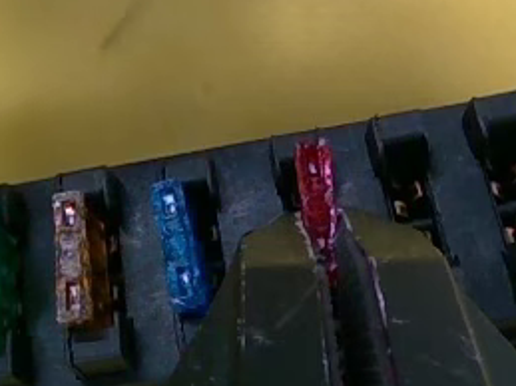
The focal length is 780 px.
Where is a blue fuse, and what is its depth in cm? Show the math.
Location: (184, 255)
Edge pixels: (168, 179), (194, 312)
Apparent size = sqrt((194 - 168)^2 + (312 - 179)^2) = 136 px
Real size: about 2.0 cm
Depth = focal length * real size / apparent size = 780 * 2.0 / 136 = 11.5 cm
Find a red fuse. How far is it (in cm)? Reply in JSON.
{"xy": [313, 158], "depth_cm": 11.7}
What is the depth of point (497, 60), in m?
0.156
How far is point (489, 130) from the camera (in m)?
0.118
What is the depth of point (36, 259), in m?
0.120
